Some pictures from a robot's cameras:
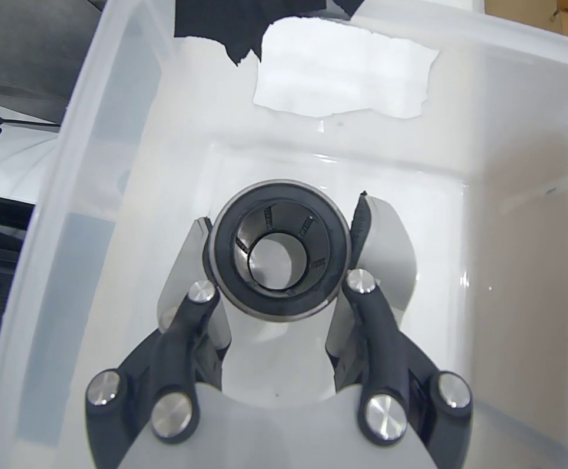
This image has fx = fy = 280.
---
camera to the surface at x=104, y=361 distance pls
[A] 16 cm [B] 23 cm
A
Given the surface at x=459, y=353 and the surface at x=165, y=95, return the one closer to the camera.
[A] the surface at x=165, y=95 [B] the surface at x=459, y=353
A
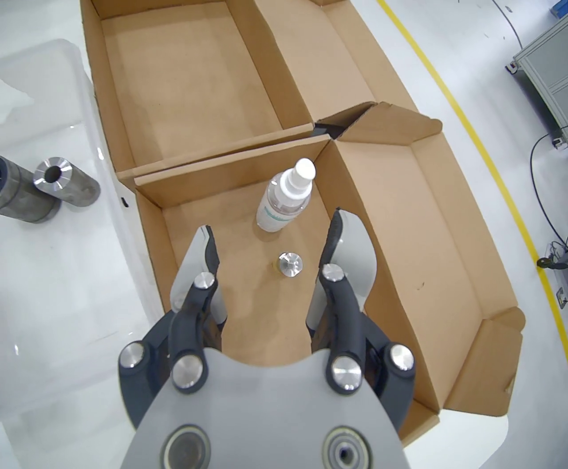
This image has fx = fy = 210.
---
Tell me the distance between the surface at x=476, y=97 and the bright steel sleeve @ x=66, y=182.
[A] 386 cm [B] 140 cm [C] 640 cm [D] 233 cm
D
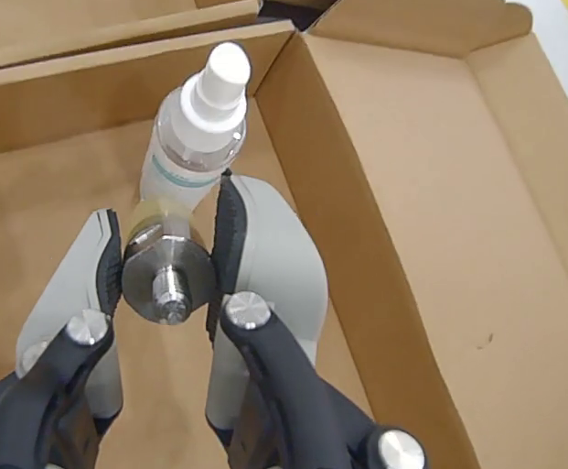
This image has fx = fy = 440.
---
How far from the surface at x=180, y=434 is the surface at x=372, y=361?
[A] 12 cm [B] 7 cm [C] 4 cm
A
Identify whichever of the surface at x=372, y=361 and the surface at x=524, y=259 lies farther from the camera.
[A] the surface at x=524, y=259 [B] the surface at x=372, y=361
A
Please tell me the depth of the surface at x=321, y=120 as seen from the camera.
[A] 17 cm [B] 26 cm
B
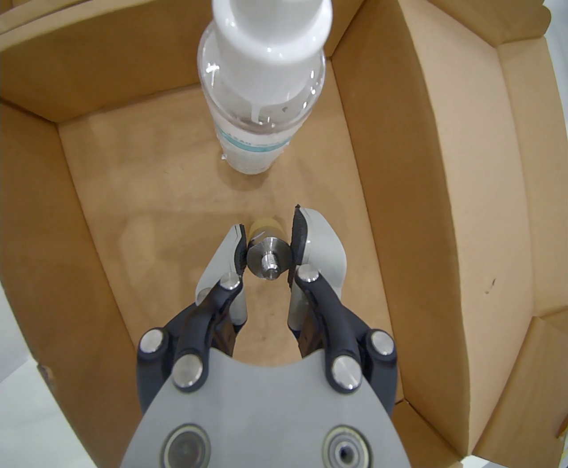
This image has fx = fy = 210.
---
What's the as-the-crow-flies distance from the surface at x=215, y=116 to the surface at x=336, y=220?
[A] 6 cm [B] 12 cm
B
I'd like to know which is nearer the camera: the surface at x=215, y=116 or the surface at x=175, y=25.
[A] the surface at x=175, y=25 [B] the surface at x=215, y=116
B
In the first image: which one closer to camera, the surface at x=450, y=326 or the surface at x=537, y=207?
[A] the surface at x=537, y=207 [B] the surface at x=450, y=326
A
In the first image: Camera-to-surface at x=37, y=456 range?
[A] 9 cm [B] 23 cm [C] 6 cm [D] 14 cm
D
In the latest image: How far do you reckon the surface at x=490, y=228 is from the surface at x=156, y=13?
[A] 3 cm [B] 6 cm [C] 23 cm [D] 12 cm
C
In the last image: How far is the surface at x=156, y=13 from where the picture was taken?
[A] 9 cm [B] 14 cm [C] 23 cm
A
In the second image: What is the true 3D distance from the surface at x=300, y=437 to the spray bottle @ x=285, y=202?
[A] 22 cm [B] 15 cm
B
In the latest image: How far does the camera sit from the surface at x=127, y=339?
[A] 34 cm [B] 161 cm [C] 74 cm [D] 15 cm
D
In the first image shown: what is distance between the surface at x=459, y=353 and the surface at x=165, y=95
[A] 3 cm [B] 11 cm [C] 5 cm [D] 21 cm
D
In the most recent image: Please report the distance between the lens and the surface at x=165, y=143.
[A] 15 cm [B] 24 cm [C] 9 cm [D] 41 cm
A
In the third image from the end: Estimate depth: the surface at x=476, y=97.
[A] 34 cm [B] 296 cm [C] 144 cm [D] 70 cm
C
